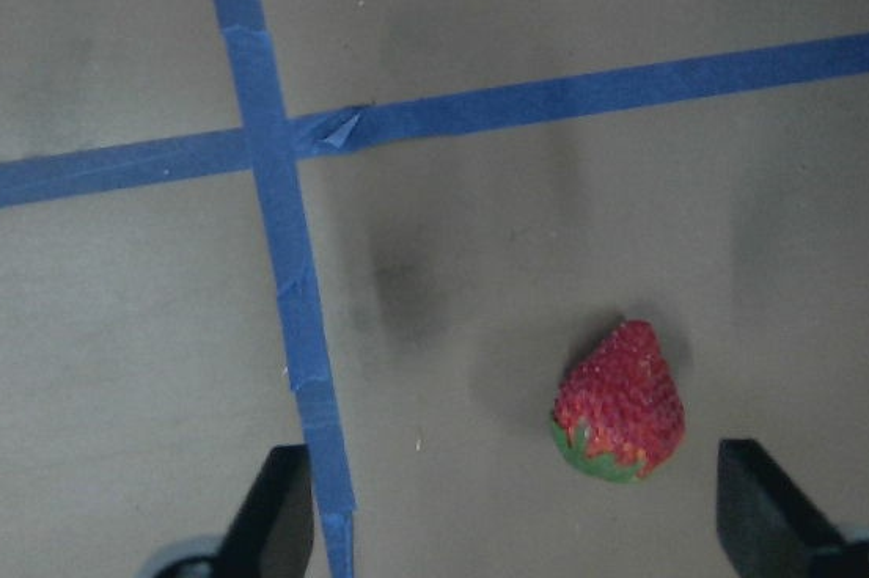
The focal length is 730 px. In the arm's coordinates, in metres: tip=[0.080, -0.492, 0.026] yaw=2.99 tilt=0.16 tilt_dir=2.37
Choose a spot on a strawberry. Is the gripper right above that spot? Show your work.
Strawberry: at (618, 409)
Spot straight below the gripper: (485, 396)
Gap right in the image ≈ 0.028 m
Gap up in the image ≈ 0.006 m
Image right, in the arm's axes = (cos(yaw), sin(yaw)) = (cos(2.99), sin(2.99)) = (-0.989, 0.151)
Image up, in the arm's axes = (-sin(yaw), cos(yaw)) = (-0.151, -0.989)
Move = gap right × image right + gap up × image up = 0.028 × (-0.989, 0.151) + 0.006 × (-0.151, -0.989) = (-0.029, -0.002) m
New position = tip + move = (0.080, -0.492) + (-0.029, -0.002) = (0.051, -0.494) m
Distance to move = √((-0.029)² + (-0.002)²) = 0.029 m
Lined up (within 0.02 m)? 0.029 ≥ 0.02, so no
